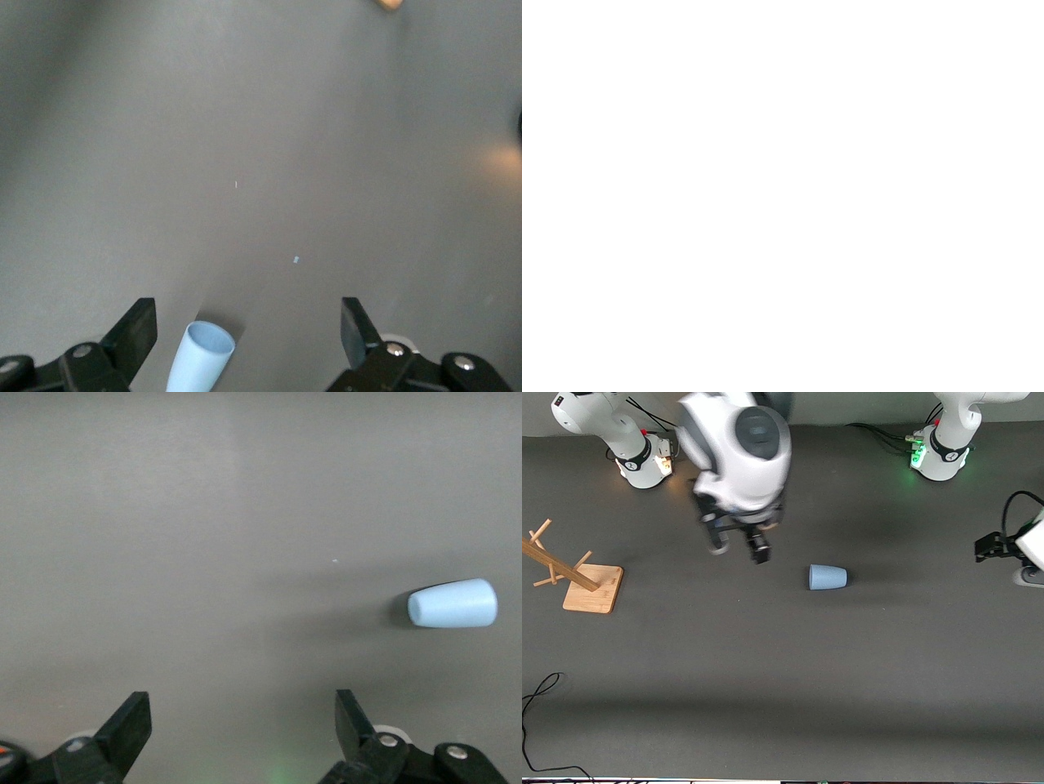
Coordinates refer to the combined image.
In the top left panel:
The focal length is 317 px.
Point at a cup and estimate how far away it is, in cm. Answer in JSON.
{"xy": [198, 359], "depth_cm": 44.7}
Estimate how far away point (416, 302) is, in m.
0.564
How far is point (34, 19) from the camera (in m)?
0.456
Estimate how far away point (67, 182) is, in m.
0.468
